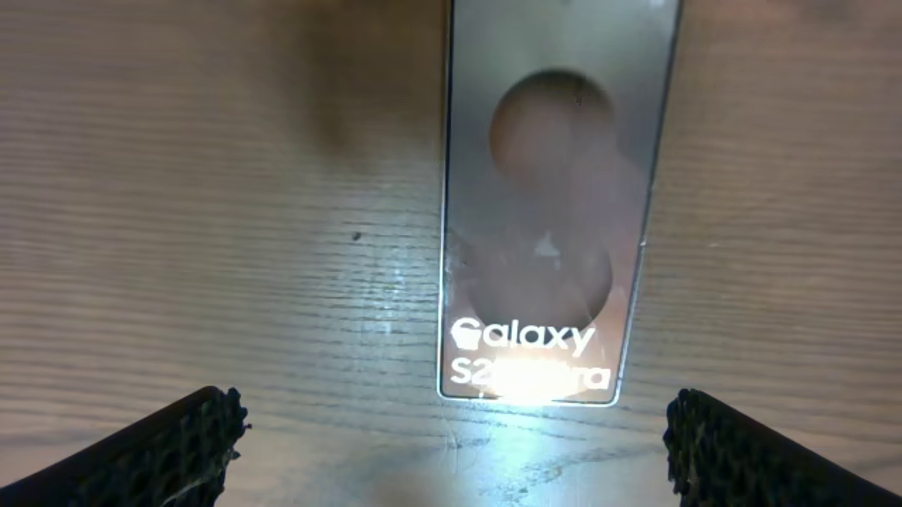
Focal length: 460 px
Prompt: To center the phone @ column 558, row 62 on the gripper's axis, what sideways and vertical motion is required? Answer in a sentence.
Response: Move the gripper 3.8 cm to the right and 6.2 cm up.

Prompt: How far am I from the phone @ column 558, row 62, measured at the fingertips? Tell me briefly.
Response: 13.0 cm.

